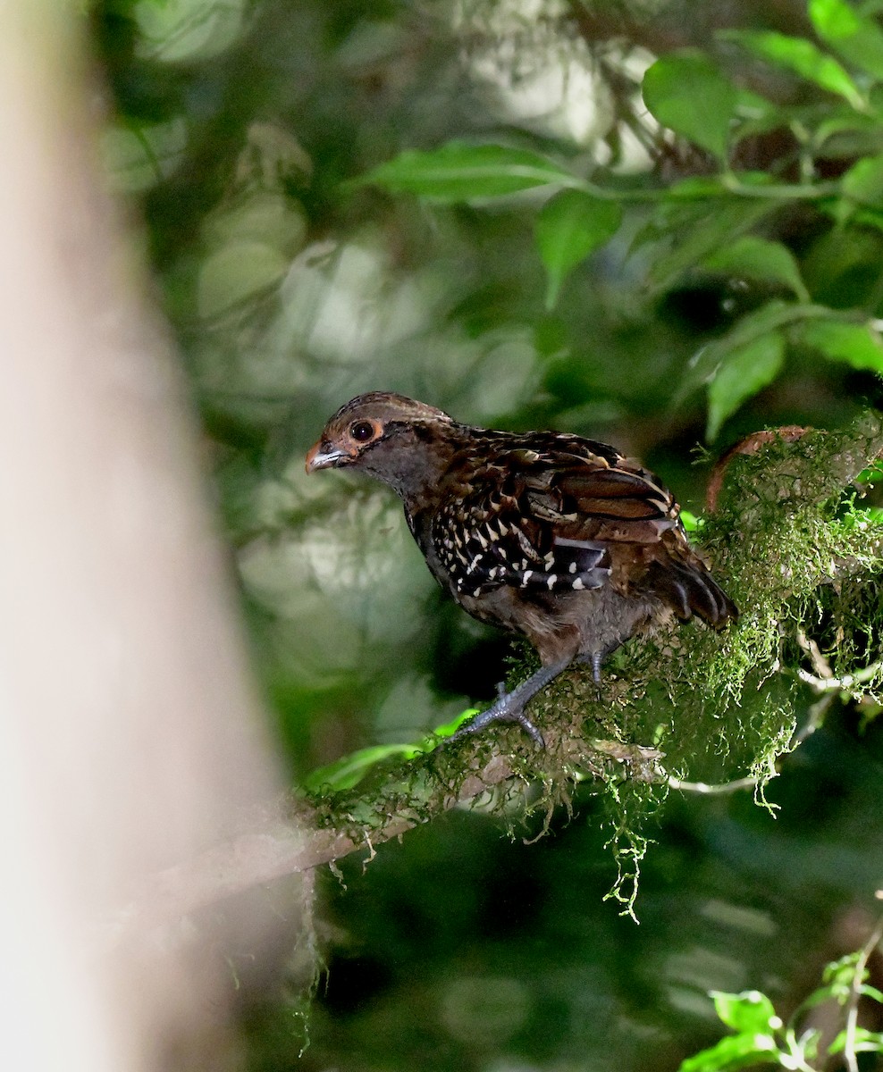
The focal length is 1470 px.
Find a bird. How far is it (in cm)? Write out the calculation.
Location: (531, 532)
Opposite edges: (335, 414), (724, 626)
Apparent size = sqrt((724 - 335)^2 + (626 - 414)^2) = 443 px
Physical size: about 22.3 cm
Depth = focal length * physical size / apparent size = 1470 * 22.3 / 443 = 74.0 cm
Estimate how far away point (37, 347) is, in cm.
82.0
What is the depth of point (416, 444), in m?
0.818
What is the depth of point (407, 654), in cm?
101.2
